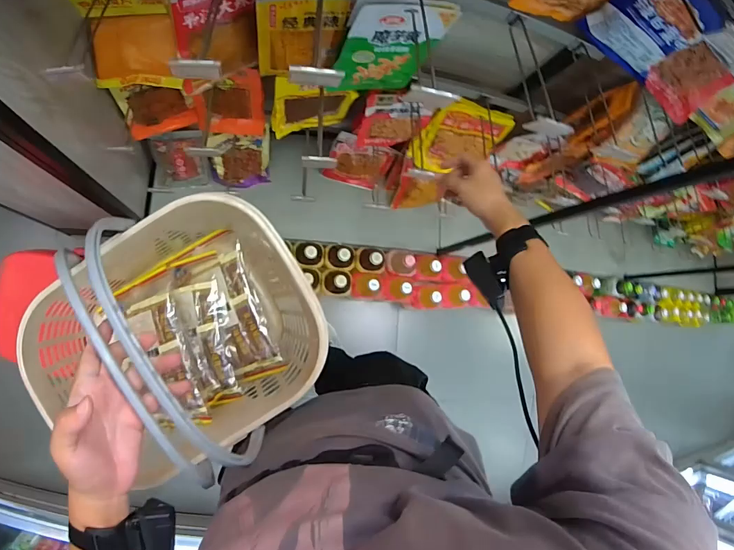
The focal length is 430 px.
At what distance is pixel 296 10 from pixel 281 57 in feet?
0.398

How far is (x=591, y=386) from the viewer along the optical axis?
31.7 cm

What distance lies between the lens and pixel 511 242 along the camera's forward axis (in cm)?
48.3

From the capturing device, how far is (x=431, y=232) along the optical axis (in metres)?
1.328

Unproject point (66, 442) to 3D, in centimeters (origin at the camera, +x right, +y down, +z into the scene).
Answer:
(-21.8, 12.1, 23.7)

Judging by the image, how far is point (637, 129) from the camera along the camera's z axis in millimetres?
793

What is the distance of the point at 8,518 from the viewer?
2.939 feet

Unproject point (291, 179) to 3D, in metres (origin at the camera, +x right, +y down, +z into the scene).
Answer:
(-0.218, -0.284, 1.228)

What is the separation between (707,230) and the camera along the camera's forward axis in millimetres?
1464

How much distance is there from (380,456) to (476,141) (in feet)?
2.721

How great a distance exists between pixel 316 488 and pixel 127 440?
0.172 meters

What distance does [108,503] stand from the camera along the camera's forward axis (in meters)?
0.269

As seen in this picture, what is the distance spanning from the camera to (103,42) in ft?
1.898

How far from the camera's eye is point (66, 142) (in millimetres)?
572

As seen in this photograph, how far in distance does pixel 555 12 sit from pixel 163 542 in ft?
2.787

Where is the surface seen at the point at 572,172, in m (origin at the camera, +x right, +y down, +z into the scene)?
(0.625, -0.315, 1.157)
